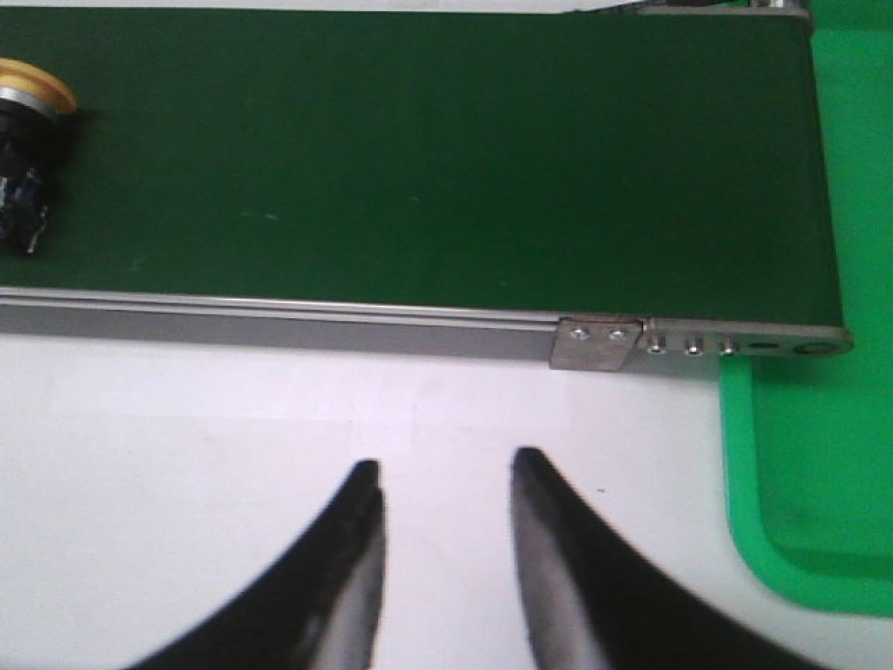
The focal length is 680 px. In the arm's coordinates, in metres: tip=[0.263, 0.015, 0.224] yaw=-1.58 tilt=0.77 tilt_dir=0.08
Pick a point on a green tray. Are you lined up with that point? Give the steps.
Green tray: pixel (822, 473)
Where the gripper would land if lowered vertically: (494, 571)
Offset right in the image ≈ 0.148 m
Offset up in the image ≈ 0.037 m
Image right, in the arm's axes = (cos(yaw), sin(yaw)) = (cos(-1.58), sin(-1.58)) = (-0.009, -1.000)
Image up, in the arm's axes = (-sin(yaw), cos(yaw)) = (1.000, -0.009)
Move = offset right · image right + offset up · image up = 0.148 · (-0.009, -1.000) + 0.037 · (1.000, -0.009) = (0.036, -0.148) m
Target = tip + move = (0.263, 0.015) + (0.036, -0.148) = (0.299, -0.133) m
Distance to move = √(0.036² + (-0.148)²) = 0.152 m
Lined up (within 0.02 m)? 0.152 ≥ 0.02, so no
